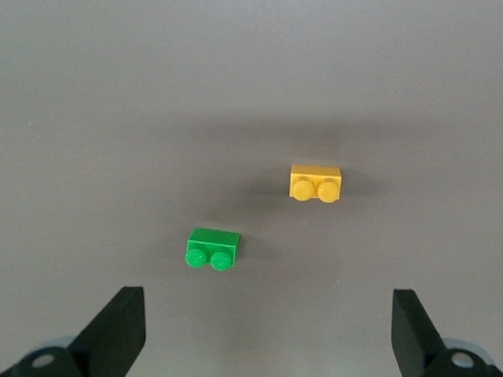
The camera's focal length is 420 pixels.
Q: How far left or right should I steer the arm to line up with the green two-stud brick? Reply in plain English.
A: Centering the tool tip on the green two-stud brick calls for a sideways translation of 9.8 cm to the left.
